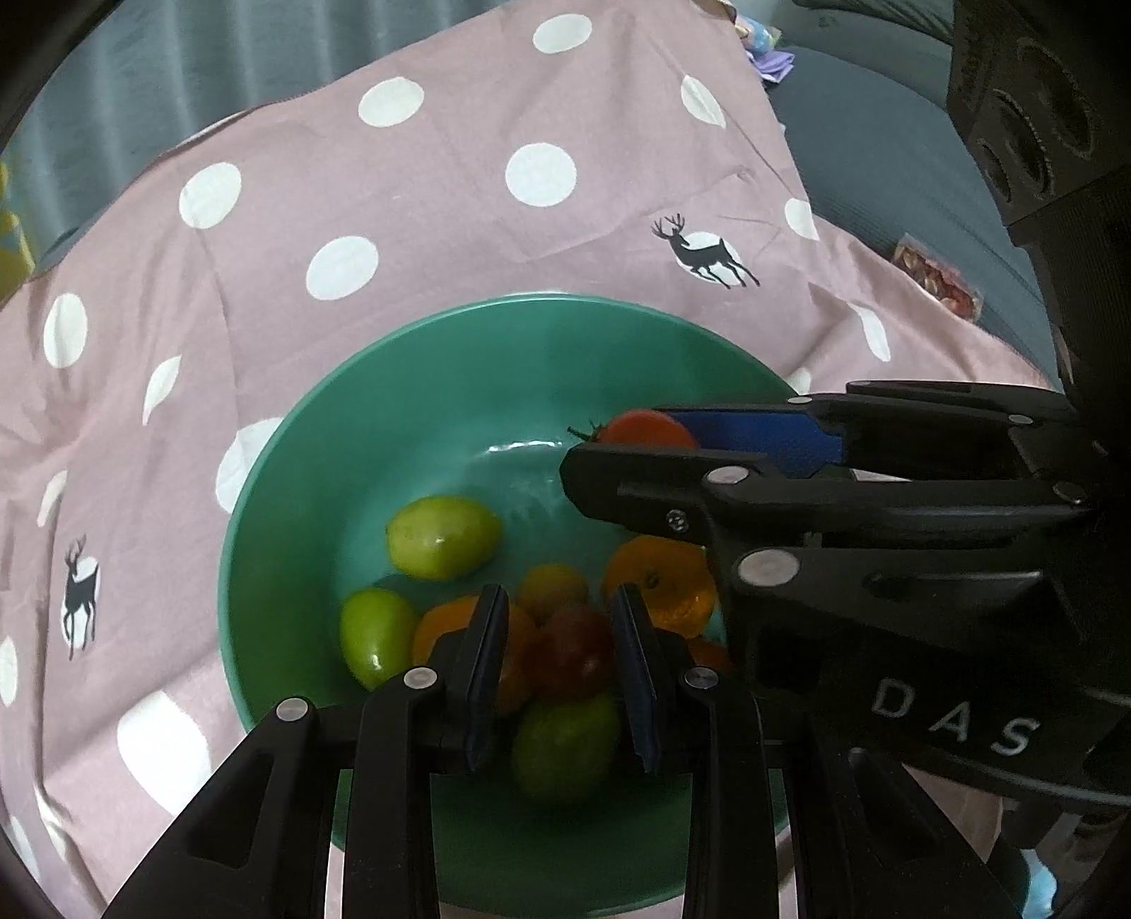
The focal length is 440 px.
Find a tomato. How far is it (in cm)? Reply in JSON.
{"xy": [640, 428], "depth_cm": 10.9}
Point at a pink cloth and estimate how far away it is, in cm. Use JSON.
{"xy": [425, 198], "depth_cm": 32.3}
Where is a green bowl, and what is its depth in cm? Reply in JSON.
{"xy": [297, 453], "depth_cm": 13.7}
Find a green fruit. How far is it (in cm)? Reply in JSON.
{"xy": [566, 746], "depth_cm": 11.8}
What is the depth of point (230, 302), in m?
0.280
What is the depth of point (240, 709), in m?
0.080
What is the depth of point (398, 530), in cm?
16.5
